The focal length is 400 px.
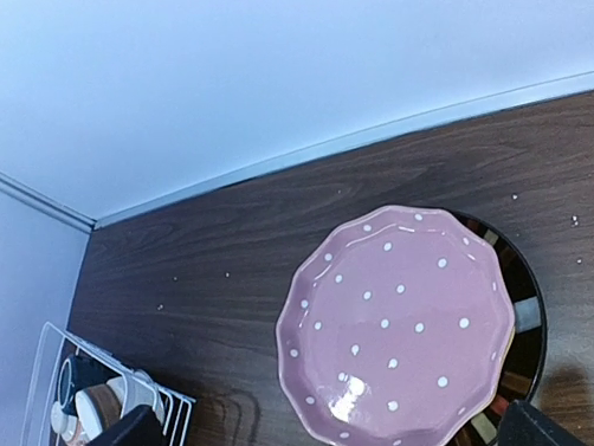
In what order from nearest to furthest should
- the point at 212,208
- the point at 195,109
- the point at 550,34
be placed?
1. the point at 550,34
2. the point at 195,109
3. the point at 212,208

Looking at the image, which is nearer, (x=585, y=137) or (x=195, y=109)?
(x=585, y=137)

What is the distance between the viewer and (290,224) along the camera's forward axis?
46.5 centimetres

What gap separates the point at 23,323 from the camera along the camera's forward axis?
69.5 centimetres

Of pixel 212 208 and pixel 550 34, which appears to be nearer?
pixel 550 34

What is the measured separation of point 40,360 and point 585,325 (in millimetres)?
908

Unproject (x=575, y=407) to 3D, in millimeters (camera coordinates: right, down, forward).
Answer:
(200, 136, 220)

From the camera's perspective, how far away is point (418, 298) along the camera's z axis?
285 mm

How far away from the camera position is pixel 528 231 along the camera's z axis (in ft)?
0.97

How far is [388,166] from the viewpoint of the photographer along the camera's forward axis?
413mm

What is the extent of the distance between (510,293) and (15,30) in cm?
57.7

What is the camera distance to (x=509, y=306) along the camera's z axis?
8.95 inches

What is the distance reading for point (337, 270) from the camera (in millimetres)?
346

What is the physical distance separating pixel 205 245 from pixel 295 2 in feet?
1.12

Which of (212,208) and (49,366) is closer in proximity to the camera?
(212,208)

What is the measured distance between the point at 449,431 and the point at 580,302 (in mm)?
143

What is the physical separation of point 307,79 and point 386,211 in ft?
0.58

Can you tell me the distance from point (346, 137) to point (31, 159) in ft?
1.90

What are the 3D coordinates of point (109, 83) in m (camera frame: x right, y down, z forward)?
(-0.235, -0.171, 0.443)

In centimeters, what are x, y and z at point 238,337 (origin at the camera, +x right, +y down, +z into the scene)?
(-6.7, 13.0, 44.2)

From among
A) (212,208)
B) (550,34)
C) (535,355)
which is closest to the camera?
(535,355)

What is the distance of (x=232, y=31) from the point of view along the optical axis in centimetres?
35.9

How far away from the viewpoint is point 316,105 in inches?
17.35
